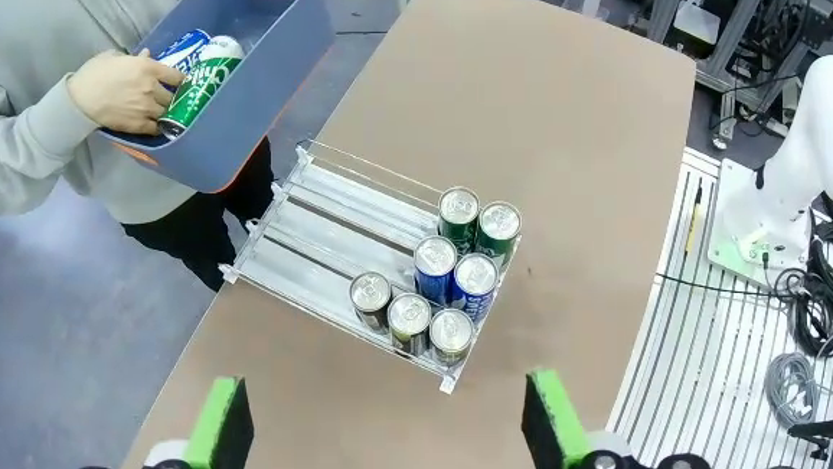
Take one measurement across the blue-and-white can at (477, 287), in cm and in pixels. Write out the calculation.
Physical size: about 5.0 cm
Opposite edges: (452, 280), (494, 292)
Size in pixels = sqrt((494 - 452)^2 + (292 - 280)^2) = 44 px
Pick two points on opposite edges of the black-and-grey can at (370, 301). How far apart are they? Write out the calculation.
Physical size: about 4.5 cm
Opposite edges: (352, 301), (389, 301)
Size in pixels = 389 - 352 = 37 px
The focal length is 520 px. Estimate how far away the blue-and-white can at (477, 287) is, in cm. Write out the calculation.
Depth = focal length * physical size / size in pixels = 520 * 5.0 / 44 = 59.1 cm
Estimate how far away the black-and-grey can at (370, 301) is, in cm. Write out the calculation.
Depth = focal length * physical size / size in pixels = 520 * 4.5 / 37 = 63.2 cm
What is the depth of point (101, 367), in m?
1.616
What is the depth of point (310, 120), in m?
2.028
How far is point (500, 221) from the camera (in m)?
0.622
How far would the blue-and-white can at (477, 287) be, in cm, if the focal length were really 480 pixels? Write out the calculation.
Depth = focal length * physical size / size in pixels = 480 * 5.0 / 44 = 54.5 cm
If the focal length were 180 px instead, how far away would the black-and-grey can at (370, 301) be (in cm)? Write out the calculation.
Depth = focal length * physical size / size in pixels = 180 * 4.5 / 37 = 21.9 cm
